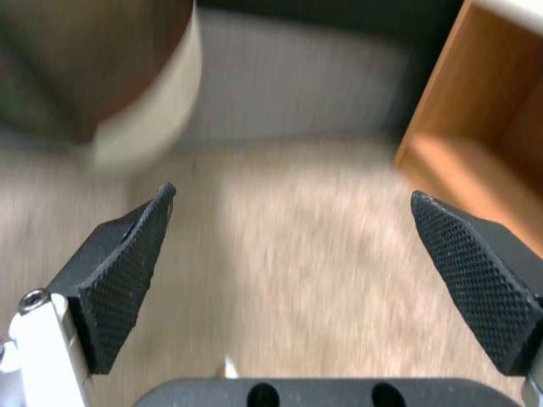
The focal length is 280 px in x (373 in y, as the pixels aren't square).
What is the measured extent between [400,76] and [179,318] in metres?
0.575

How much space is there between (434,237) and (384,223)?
0.395m

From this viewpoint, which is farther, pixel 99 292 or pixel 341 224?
pixel 341 224

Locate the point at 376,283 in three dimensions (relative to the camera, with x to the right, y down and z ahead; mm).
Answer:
(151, 90, 400)

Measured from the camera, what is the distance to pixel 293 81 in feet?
1.672

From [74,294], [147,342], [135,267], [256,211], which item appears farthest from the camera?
[256,211]

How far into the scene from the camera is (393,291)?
396mm

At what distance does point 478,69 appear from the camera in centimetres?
51.5

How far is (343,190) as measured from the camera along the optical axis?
51.0 cm

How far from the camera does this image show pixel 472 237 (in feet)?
0.284

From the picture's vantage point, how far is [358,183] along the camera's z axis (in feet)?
1.733

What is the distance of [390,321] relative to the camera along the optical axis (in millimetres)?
368

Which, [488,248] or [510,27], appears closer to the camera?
[488,248]

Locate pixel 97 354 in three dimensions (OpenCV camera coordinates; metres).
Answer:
(-0.047, 0.031, 0.074)

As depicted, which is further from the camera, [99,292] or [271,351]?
[271,351]

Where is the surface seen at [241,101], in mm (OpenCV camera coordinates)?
(-54, -134, 497)

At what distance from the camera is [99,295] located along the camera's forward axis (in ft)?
0.240

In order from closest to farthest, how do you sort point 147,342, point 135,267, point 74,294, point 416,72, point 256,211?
point 74,294 < point 135,267 < point 147,342 < point 256,211 < point 416,72

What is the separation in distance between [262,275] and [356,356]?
13.9 centimetres

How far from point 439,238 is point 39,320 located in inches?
4.81

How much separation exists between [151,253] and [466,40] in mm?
576

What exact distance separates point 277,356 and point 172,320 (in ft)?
0.416

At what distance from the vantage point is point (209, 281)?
0.363 meters
